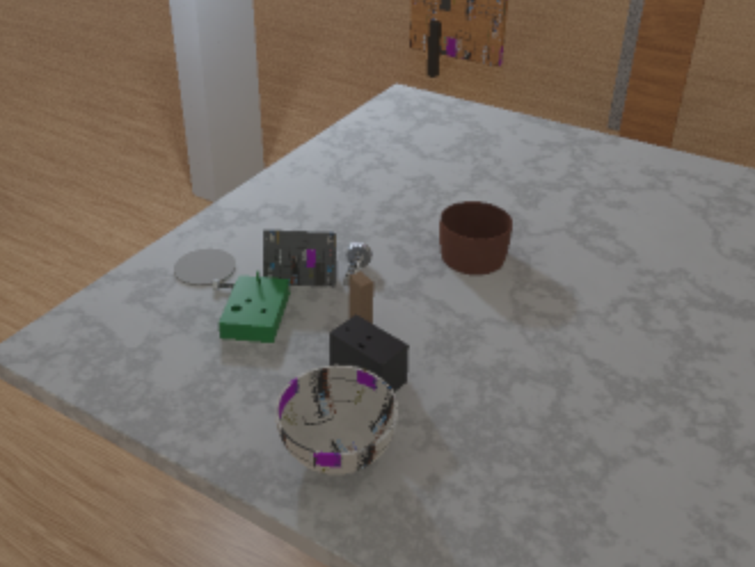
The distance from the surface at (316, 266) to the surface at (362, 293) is 128 mm.
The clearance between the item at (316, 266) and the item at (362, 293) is 69 mm.
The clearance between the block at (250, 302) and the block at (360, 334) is 89 mm.
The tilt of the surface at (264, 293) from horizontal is 1°.
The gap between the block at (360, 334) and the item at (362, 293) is 41 mm.
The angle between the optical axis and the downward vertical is 53°.
